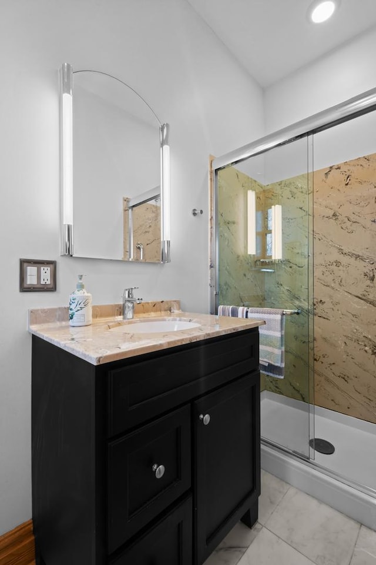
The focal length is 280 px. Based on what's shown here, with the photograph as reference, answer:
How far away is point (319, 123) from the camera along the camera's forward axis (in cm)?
137

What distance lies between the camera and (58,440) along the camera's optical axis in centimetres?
83

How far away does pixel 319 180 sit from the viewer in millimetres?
2109

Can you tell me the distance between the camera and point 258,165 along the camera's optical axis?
176 cm

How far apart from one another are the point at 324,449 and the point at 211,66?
2520 mm

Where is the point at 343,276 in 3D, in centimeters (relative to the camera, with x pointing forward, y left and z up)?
(199, -112, 4)

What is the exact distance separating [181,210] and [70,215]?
71cm

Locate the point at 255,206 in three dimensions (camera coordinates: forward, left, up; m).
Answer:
(1.80, -0.44, 0.49)

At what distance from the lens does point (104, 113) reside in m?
1.27

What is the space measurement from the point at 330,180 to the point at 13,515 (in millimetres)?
2566

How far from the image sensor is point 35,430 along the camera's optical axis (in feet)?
3.36

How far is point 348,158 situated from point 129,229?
1689 mm

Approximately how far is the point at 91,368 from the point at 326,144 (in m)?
2.28

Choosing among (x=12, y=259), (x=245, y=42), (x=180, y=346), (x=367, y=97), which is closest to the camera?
(x=180, y=346)

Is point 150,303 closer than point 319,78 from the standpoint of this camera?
Yes

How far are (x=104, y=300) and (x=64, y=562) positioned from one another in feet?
2.86

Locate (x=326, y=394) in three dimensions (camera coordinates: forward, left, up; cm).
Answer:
(202, -102, -82)

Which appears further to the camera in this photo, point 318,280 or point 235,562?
point 318,280

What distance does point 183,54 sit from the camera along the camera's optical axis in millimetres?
1688

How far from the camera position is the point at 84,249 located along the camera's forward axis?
120cm

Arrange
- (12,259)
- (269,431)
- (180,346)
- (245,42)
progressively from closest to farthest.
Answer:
(180,346), (12,259), (269,431), (245,42)

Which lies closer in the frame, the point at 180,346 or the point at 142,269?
the point at 180,346

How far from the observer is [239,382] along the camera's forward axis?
1.07 metres
